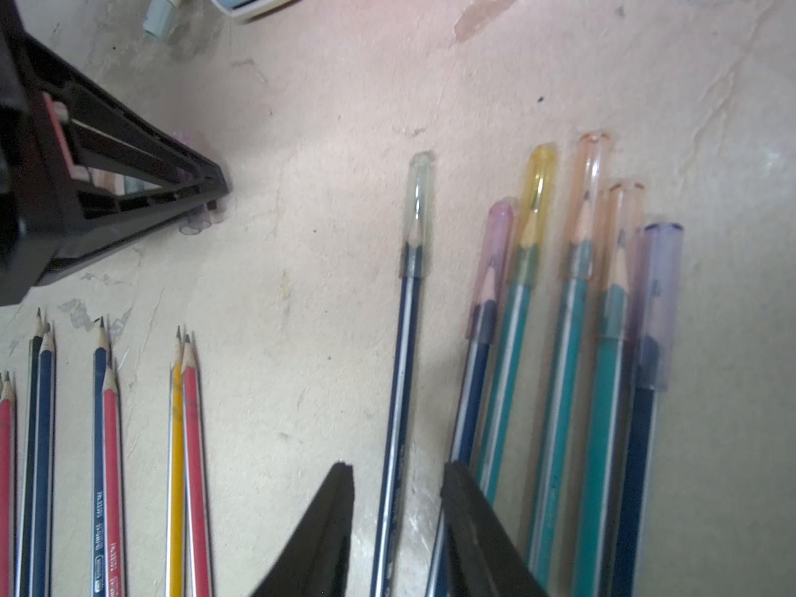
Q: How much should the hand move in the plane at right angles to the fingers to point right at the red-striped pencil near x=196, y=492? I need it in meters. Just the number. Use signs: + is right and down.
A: (-0.092, +0.054)
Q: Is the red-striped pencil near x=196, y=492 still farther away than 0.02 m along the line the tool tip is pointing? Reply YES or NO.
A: YES
